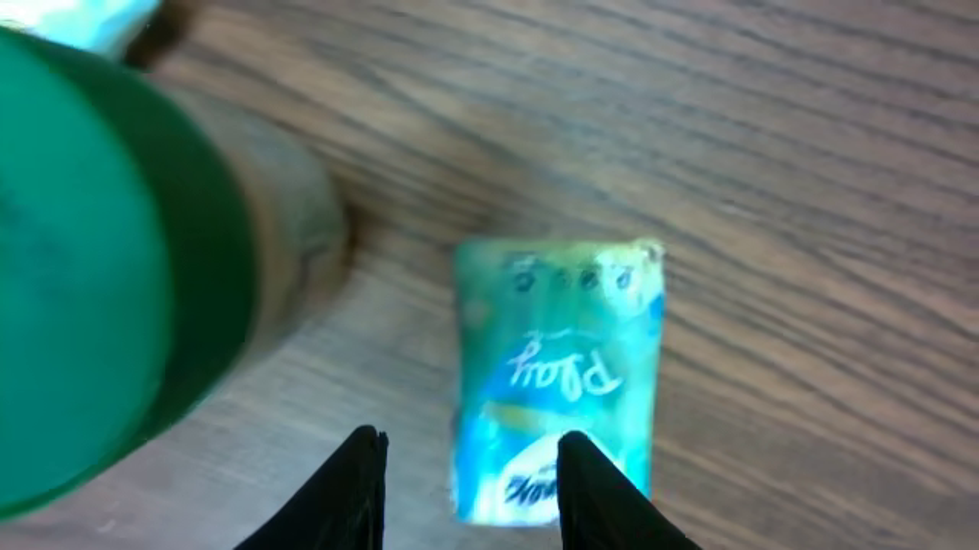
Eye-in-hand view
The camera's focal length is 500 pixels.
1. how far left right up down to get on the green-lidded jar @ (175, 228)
left 0.040 metres, up 0.050 metres
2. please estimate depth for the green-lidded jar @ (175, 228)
around 0.063 metres
